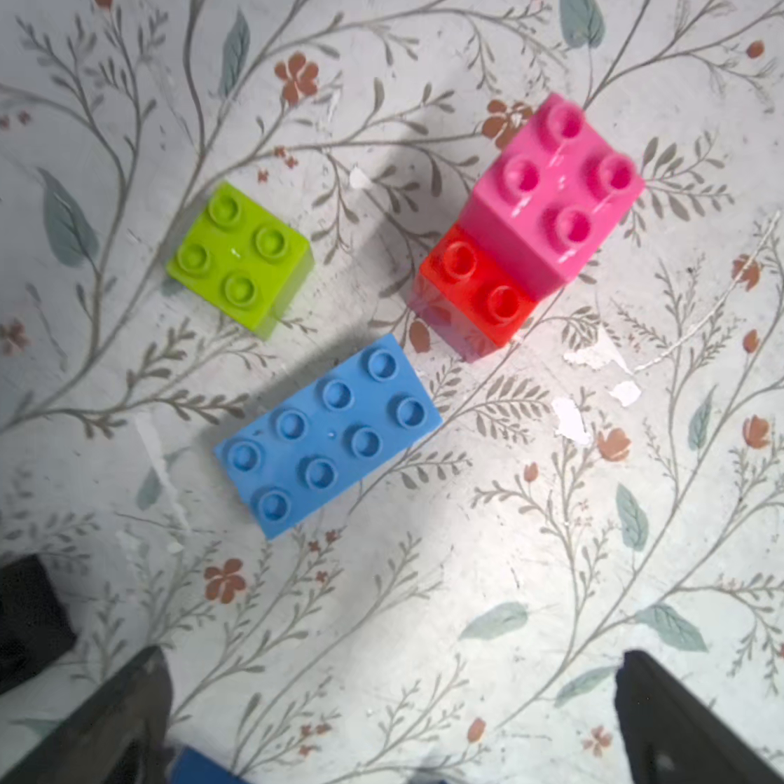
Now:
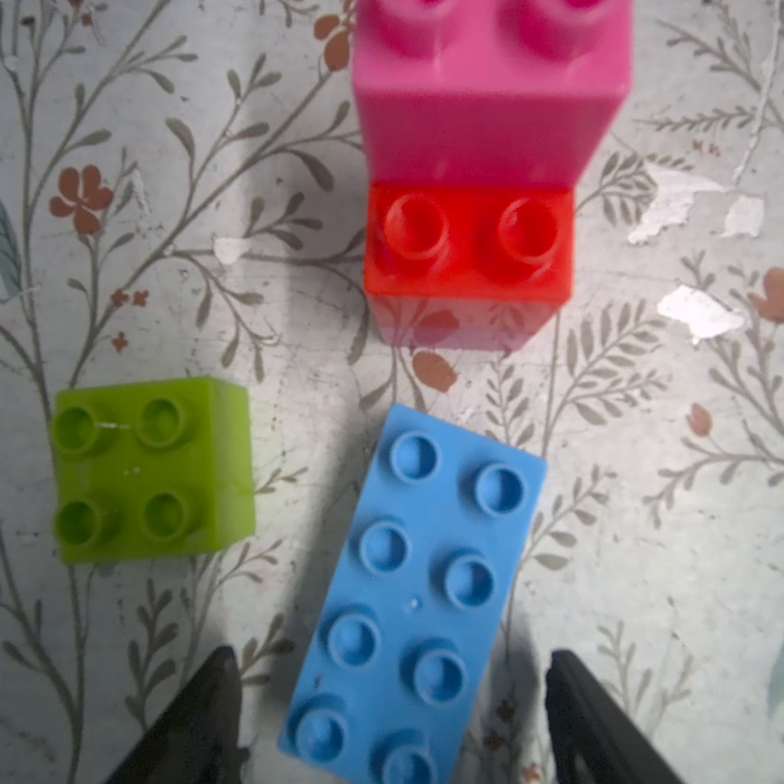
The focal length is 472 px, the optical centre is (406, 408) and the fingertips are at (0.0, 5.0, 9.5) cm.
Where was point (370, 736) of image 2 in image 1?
[265, 480]
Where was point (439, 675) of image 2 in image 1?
[320, 475]
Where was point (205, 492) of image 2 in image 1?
[267, 296]
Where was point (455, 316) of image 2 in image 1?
[451, 318]
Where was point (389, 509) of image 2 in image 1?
[351, 380]
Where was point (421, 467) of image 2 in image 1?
[382, 372]
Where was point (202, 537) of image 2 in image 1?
[248, 316]
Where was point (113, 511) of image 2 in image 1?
[213, 265]
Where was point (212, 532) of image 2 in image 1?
[255, 318]
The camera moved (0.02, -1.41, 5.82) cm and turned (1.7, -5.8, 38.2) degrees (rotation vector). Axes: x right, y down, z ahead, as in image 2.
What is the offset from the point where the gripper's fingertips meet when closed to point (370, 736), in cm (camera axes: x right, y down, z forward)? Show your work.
Same point in image 1: (265, 480)
Lens distortion: small
With the camera's turn undone = (265, 480) rotated by (-1.7, 5.8, -38.2) degrees = (389, 548)
Disparity in y = 548 − 736 = -188 px
Pixels from centre = 548 − 408 = 140 px
Depth = (focal length × move down − pixels from centre × move ahead) ÷ disparity = (472 × (-1.41) − 140 × 5.82) ÷ (-188) = (-665.52 − 814.8) ÷ (-188) = -1480.32 ÷ (-188) = 7.9 cm
Right of the camera ≈ -0.6 cm
Down from the camera ≈ 5.1 cm
Offset = (right, down, depth) − fingertips = (-0.6, 5.1, 7.9) − (0.0, 5.0, 9.5) = (-0.6, 0.1, -1.6) cm
Between the fingers? yes
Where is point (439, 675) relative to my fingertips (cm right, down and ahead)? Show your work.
Same point in image 1: (320, 475)
Lens distortion: small
With the camera's turn undone = (320, 475) rotated by (-1.7, 5.8, -38.2) degrees = (429, 511)
Disparity in y = 511 − 675 = -164 px
Pixels from centre = 511 − 408 = 103 px
Depth = (focal length × move down − pixels from centre × move ahead) ÷ disparity = (472 × (-1.41) − 103 × 5.82) ÷ (-164) = (-665.52 − 599.46) ÷ (-164) = -1264.98 ÷ (-164) = 7.7 cm
Right of the camera ≈ 0.5 cm
Down from the camera ≈ 4.1 cm
Offset = (right, down, depth) − fingertips = (0.5, 4.1, 7.7) − (0.0, 5.0, 9.5) = (0.5, -0.9, -1.8) cm
Between the fingers? maybe
